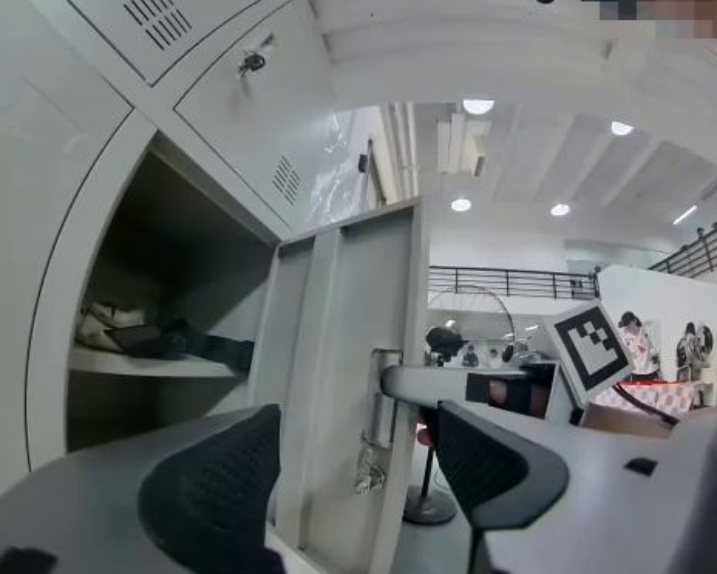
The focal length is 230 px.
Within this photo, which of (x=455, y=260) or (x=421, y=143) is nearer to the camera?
(x=421, y=143)

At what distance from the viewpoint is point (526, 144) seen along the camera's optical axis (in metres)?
3.67

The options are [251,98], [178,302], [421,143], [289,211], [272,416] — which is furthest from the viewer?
[421,143]

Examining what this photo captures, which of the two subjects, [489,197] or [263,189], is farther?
[489,197]

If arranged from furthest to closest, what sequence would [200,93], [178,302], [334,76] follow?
[334,76] > [178,302] > [200,93]

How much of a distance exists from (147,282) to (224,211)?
404 mm

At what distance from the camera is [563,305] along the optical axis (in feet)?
16.09

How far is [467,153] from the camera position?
14.149 ft

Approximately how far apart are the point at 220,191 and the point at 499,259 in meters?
6.84

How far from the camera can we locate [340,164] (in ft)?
2.60

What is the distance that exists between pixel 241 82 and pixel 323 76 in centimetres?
32.3

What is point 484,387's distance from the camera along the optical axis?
0.441 ft

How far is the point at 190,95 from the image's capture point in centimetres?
17.5

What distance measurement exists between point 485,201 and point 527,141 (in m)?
1.91

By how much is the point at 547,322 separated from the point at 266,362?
1.092ft

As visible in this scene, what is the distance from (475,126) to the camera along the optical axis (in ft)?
12.14

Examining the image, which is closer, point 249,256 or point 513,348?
point 513,348

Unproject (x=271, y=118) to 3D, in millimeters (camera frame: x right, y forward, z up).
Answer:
(-137, 309, 266)

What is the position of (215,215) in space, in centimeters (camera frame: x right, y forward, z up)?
(-21.0, 30.4, 10.5)

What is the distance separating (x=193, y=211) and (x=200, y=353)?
0.746 ft

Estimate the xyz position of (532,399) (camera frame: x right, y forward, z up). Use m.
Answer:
(0.122, 0.133, -0.079)

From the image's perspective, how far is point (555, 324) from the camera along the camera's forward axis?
0.442ft

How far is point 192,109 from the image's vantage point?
182 millimetres
